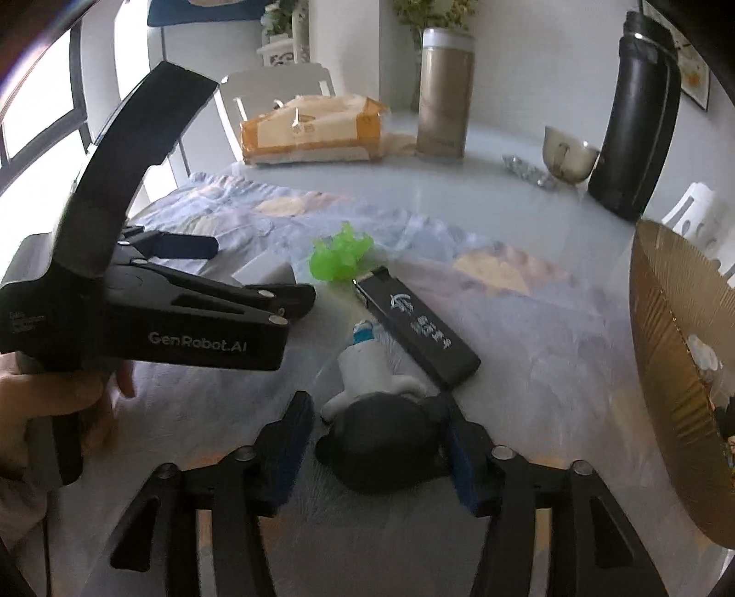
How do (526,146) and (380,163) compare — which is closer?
(380,163)

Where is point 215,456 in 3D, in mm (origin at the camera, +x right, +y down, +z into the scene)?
(-72, 61, 107)

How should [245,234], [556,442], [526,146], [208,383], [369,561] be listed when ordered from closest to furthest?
[369,561] → [556,442] → [208,383] → [245,234] → [526,146]

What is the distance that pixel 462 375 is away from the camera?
0.13 metres

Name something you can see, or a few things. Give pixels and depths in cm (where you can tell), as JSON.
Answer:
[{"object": "black-headed figurine", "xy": [377, 432], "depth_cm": 8.6}, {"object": "gold bowl", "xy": [666, 349]}]

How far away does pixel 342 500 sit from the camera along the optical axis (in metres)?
0.10

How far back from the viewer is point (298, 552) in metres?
0.08

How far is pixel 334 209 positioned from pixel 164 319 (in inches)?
7.57

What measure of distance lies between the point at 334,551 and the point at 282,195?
288 mm

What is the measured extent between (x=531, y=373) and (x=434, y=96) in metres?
0.34

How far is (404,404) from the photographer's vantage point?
0.09 meters

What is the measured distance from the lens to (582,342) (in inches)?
5.78

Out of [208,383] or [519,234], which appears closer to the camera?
[208,383]

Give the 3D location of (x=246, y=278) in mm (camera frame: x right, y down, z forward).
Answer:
(-67, -26, 141)

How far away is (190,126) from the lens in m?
0.63

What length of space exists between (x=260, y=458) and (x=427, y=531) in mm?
73

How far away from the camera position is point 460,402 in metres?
0.13

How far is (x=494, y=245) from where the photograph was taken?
0.666ft
